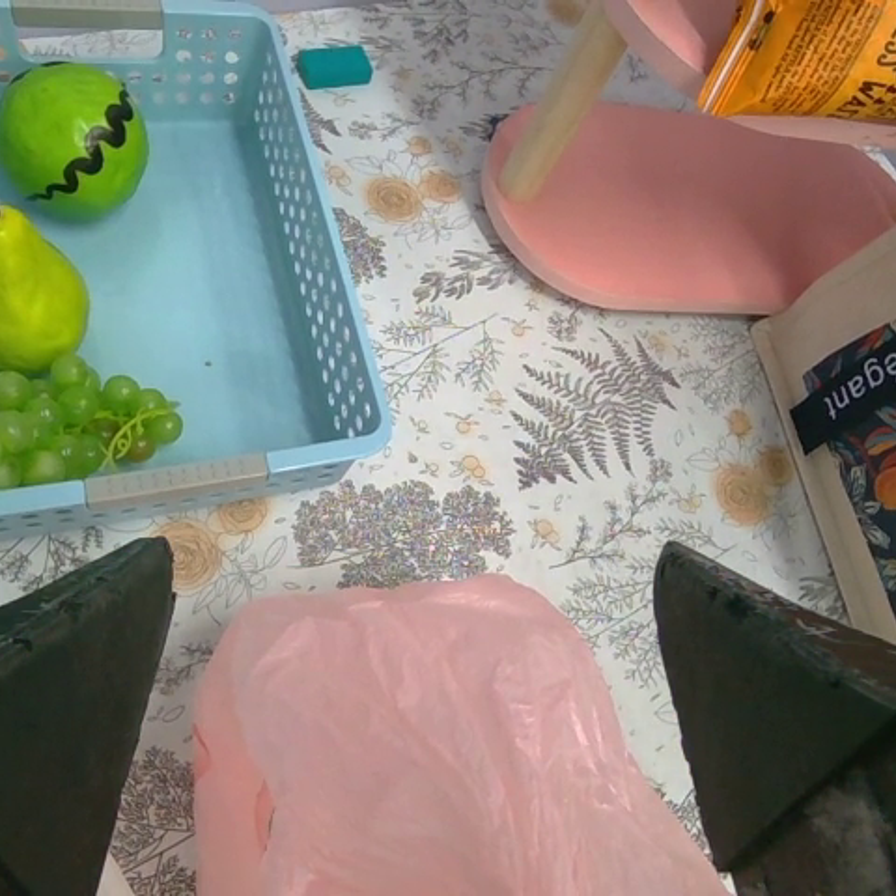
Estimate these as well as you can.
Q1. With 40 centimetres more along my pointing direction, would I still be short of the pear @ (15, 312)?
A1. No.

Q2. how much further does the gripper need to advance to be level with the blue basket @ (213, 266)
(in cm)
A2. Close to 32.6 centimetres.

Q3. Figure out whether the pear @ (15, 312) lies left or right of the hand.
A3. Left for the pear @ (15, 312).

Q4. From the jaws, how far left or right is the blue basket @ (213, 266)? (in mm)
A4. About 124 millimetres to the left.

